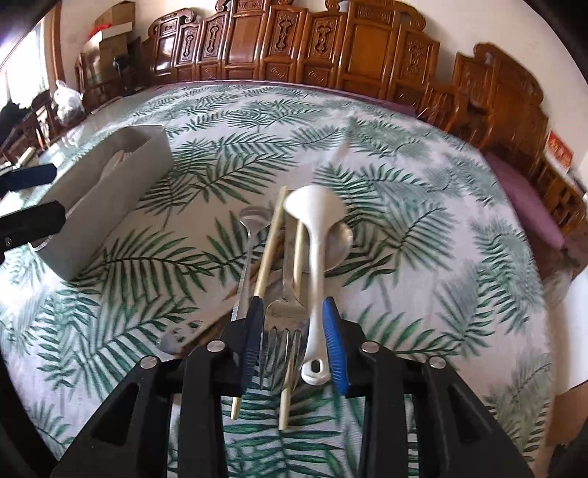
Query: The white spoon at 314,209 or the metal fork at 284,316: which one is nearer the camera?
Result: the metal fork
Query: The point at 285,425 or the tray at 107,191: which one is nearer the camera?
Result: the point at 285,425
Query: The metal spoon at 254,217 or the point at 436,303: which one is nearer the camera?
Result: the point at 436,303
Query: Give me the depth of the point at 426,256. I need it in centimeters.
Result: 18.7 cm
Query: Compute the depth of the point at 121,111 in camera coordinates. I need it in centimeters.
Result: 46.5 cm
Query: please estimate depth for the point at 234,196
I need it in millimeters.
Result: 216 mm
